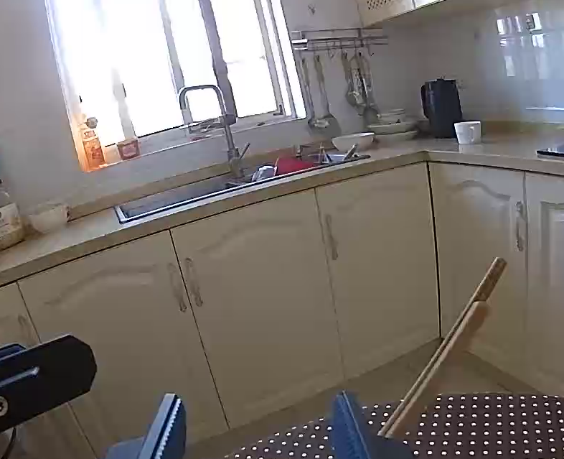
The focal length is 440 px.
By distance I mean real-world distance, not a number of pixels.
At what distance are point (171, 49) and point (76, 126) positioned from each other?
507mm

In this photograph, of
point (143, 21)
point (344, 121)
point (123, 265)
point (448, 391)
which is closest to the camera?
point (123, 265)

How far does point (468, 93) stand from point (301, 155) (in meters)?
0.87

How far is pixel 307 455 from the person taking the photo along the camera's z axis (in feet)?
1.13

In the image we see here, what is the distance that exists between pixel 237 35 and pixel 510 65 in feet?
3.84

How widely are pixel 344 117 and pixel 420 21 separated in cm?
58.9

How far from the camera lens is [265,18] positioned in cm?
182.1

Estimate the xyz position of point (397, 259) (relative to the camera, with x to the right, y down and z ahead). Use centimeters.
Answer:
(37.9, 9.3, 141.1)

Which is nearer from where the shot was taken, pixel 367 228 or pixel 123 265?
pixel 123 265

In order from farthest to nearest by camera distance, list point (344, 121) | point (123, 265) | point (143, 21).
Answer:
point (344, 121) > point (143, 21) > point (123, 265)

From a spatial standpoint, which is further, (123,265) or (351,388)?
(351,388)

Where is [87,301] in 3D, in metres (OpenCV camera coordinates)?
(-0.501, 0.174, 1.042)

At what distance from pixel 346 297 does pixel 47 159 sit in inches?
45.71

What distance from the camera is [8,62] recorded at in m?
1.32

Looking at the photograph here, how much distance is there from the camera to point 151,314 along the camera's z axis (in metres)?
1.11

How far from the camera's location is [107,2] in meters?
1.55

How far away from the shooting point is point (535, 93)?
149.1cm

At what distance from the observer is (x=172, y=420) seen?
9.7cm

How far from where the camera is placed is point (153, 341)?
44.35 inches

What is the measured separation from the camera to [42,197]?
1.43 metres

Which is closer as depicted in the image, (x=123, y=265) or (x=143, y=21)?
(x=123, y=265)

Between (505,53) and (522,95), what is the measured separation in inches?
7.40

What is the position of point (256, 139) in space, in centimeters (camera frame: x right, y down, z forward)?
(-9.9, -36.3, 174.7)
